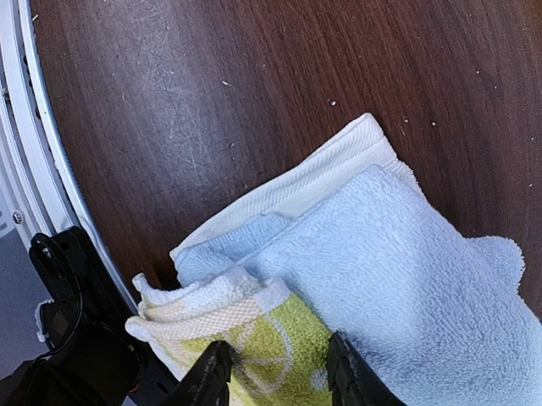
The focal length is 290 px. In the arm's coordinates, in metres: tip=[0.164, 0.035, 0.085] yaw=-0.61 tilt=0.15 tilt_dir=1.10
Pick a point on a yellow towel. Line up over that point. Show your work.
Yellow towel: pixel (277, 338)
Where the gripper would land: (279, 354)
Offset right in the picture ≈ 0.000 m
Offset up in the picture ≈ 0.009 m
Picture right, in the arm's axes = (cos(yaw), sin(yaw)) = (cos(-0.61), sin(-0.61)) = (0.820, -0.573)
Picture up, in the arm's axes = (-sin(yaw), cos(yaw)) = (0.573, 0.820)
Move = offset right × picture right + offset up × picture up = 0.000 × (0.820, -0.573) + 0.009 × (0.573, 0.820) = (0.005, 0.007) m
Goal = tip + move = (0.164, 0.035) + (0.005, 0.007) = (0.169, 0.042) m
Distance to move = √(0.005² + 0.007²) = 0.009 m
Already lined up (within 0.02 m)? 0.009 < 0.02, so yes
